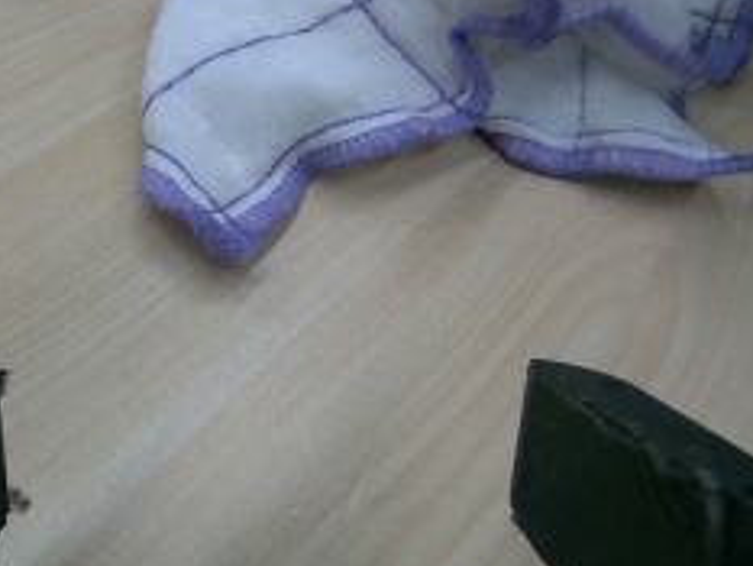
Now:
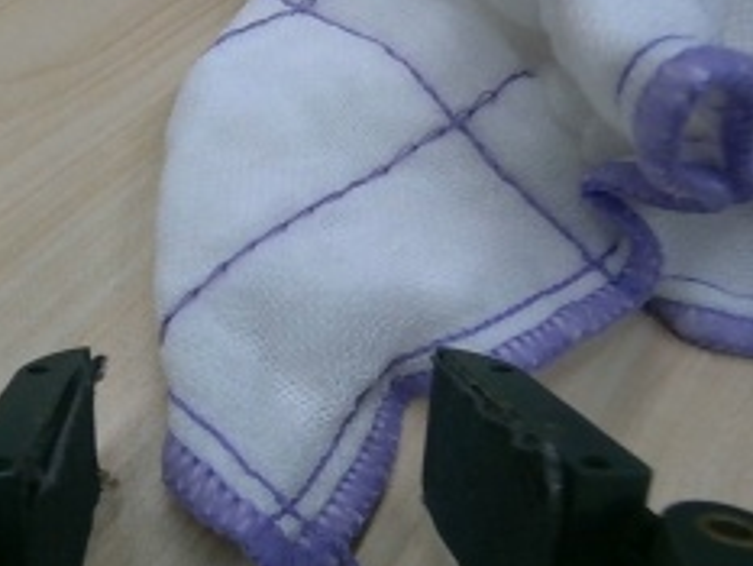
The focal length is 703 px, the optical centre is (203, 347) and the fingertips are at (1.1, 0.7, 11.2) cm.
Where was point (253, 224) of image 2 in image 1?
[213, 48]
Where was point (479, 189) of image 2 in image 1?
[371, 46]
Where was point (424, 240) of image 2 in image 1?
[326, 64]
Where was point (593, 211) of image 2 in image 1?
[451, 60]
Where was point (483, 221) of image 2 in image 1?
[370, 62]
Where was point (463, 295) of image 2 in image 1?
[346, 95]
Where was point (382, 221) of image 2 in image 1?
[300, 52]
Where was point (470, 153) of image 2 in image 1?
[367, 24]
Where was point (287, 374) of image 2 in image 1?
[226, 143]
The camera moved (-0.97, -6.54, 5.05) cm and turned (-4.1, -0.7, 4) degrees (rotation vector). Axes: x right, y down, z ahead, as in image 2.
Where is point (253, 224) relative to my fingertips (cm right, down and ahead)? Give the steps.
In image 1: (213, 48)
Lens distortion: small
Corrected for the turn = (213, 48) rotated by (4.1, 0.7, -4) degrees = (199, -14)
Shift in y = -14 - 224 = -238 px
Pixels from centre = -14 - 347 = -361 px
Depth = (focal length × move down - pixels from centre × move ahead) / shift = (703 × (-6.54) - (-361) × 5.05) / (-238) = (-4597.62 - (-1823.05)) / (-238) = -2774.57 / (-238) = 11.7 cm
Right of the camera = (x - centre x) × depth / focal length = (253 - 203) × 11.7 / 703 = 0.8 cm
Down from the camera = (y - centre y) × depth / focal length = (224 - 347) × 11.7 / 703 = -2.0 cm
Offset = (right, down, depth) - fingertips = (0.8, -2.0, 11.7) - (1.1, 0.7, 11.2) = (-0.3, -2.7, 0.5) cm
Between the fingers? no
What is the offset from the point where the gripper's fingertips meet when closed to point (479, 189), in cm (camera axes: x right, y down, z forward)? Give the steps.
In image 1: (371, 46)
Lens distortion: small
Corrected for the turn = (371, 46) rotated by (4.1, 0.7, -4) degrees = (362, -28)
Shift in y = -28 - 189 = -217 px
Pixels from centre = -28 - 347 = -375 px
Depth = (focal length × move down - pixels from centre × move ahead) / shift = (703 × (-6.54) - (-375) × 5.05) / (-217) = (-4597.62 - (-1893.75)) / (-217) = -2703.87 / (-217) = 12.5 cm
Right of the camera = (x - centre x) × depth / focal length = (479 - 203) × 12.5 / 703 = 4.9 cm
Down from the camera = (y - centre y) × depth / focal length = (189 - 347) × 12.5 / 703 = -2.8 cm
Offset = (right, down, depth) - fingertips = (4.9, -2.8, 12.5) - (1.1, 0.7, 11.2) = (3.8, -3.5, 1.3) cm
Between the fingers? no
